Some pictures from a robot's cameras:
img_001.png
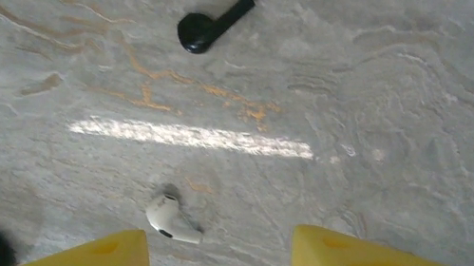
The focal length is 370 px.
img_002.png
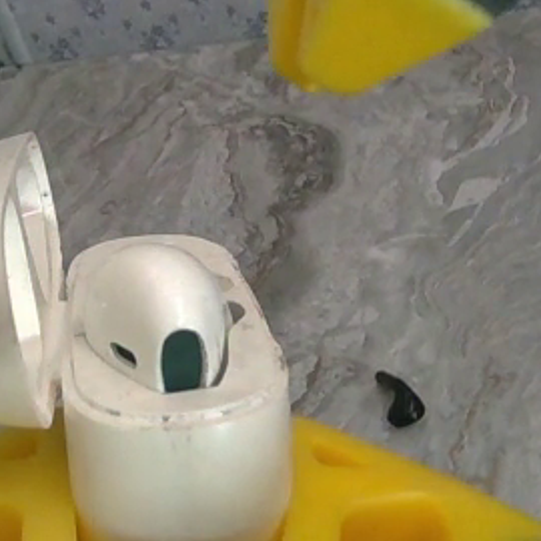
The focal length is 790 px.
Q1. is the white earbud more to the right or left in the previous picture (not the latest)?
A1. left

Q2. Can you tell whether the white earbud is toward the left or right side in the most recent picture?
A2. left

